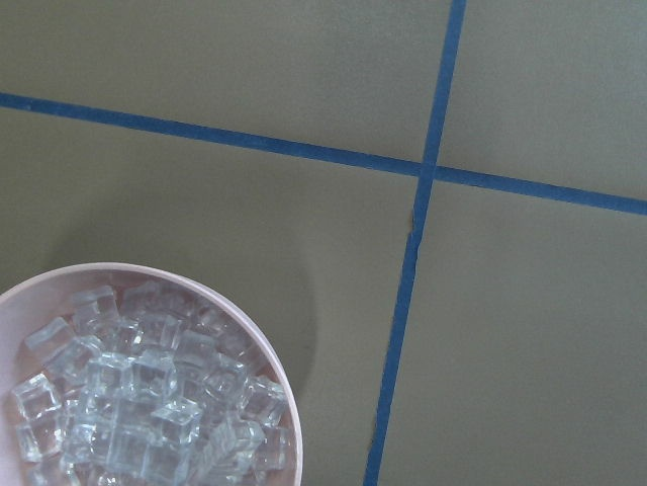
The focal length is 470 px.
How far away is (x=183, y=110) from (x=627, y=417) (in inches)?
15.32

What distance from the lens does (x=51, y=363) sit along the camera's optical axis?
29.3cm

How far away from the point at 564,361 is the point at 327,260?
0.186m

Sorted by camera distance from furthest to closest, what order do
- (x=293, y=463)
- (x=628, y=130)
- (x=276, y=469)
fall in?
(x=628, y=130), (x=276, y=469), (x=293, y=463)

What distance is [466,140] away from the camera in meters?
0.331

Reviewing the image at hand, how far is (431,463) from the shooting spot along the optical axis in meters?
0.342

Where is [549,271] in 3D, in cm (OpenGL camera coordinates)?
(16.0, -2.2, -33.4)

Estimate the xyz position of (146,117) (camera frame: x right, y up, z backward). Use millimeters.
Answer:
(-128, 89, -336)

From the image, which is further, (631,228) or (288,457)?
(631,228)

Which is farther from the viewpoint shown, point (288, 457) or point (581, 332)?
point (581, 332)

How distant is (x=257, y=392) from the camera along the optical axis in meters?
0.278

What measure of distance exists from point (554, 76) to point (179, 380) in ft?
1.058

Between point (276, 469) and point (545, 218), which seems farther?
point (545, 218)

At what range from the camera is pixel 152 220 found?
33.9 cm

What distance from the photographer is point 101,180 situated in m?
0.339

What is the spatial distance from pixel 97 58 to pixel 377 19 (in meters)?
0.202

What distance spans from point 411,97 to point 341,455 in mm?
263

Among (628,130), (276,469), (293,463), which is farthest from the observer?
(628,130)

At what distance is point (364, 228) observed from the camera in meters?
0.336

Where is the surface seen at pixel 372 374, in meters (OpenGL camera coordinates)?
(0.035, -0.096, -0.340)

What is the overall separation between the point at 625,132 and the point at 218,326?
0.307 meters

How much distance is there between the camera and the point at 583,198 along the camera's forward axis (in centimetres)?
33.1

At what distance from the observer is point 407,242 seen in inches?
13.20
